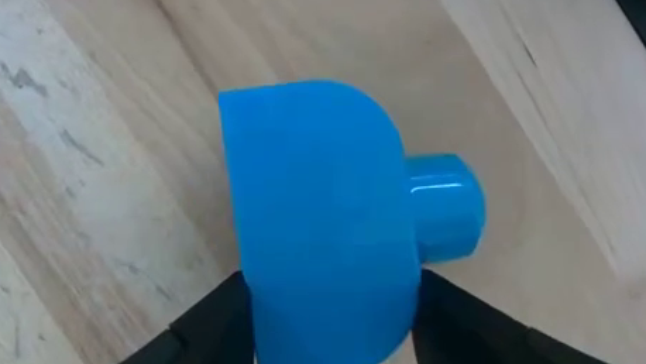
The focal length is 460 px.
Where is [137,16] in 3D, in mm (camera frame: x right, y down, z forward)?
(-51, -45, 124)

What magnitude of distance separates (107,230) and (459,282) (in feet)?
0.319

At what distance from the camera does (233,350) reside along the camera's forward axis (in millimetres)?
75

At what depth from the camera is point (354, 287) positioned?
0.310ft

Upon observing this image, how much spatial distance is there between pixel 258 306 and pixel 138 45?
3.15 inches

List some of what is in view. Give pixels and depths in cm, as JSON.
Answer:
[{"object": "blue brick", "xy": [322, 223], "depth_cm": 9.4}]

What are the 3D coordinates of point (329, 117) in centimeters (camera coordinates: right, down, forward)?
(0.1, -1.3, 9.8)

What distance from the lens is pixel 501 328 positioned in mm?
75

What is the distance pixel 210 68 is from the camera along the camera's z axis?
12.5 cm

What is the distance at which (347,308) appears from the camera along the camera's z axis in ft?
0.309

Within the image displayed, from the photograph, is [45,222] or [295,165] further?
[45,222]

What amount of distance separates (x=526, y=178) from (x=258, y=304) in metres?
0.085

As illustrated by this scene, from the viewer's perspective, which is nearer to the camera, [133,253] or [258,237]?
[258,237]

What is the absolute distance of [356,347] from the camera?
95mm

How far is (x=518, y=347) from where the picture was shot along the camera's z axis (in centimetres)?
6.8

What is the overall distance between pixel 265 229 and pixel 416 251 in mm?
32

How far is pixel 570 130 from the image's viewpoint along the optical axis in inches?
5.31
